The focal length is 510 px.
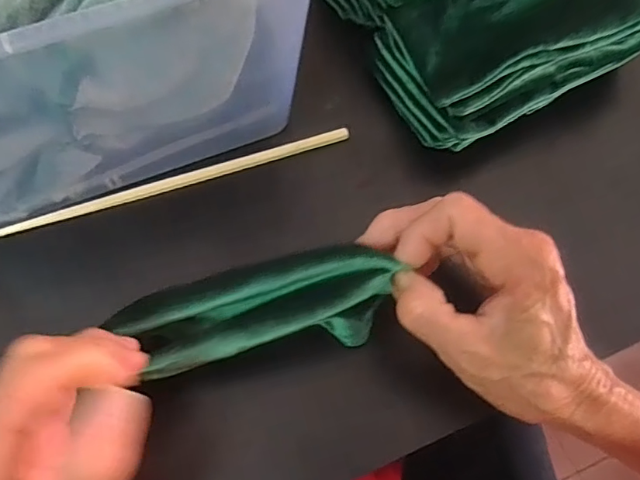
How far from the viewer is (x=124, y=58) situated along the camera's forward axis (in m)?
0.250

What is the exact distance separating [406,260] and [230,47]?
5.48 inches

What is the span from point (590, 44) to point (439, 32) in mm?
92

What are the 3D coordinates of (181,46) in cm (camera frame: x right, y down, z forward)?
(-6.8, -9.5, 25.5)

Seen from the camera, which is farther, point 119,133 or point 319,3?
point 319,3

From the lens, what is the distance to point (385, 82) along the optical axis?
0.359 meters

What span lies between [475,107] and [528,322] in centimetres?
14.9

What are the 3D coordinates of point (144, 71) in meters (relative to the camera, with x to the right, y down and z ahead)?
(-0.088, -0.084, 0.258)

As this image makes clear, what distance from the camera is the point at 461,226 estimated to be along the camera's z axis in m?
0.234

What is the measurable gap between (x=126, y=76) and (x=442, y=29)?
0.213 m

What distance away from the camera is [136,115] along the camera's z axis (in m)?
0.280

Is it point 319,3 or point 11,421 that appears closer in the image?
point 11,421

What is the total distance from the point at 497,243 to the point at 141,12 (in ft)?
0.586

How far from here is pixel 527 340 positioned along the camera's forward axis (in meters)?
0.225

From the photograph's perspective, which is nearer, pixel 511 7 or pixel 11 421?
pixel 11 421

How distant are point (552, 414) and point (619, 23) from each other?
0.802 feet

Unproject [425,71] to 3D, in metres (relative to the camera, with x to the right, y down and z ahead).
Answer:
(0.066, -0.105, 0.327)

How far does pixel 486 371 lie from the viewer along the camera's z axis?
0.749 feet

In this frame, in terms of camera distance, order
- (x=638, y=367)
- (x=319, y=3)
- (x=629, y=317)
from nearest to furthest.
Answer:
(x=629, y=317), (x=319, y=3), (x=638, y=367)

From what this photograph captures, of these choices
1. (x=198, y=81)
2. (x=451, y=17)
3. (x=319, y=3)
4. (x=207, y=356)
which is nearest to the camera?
(x=207, y=356)

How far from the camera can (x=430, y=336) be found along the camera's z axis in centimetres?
23.2

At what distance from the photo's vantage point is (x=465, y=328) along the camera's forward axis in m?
0.229

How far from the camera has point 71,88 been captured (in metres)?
0.243
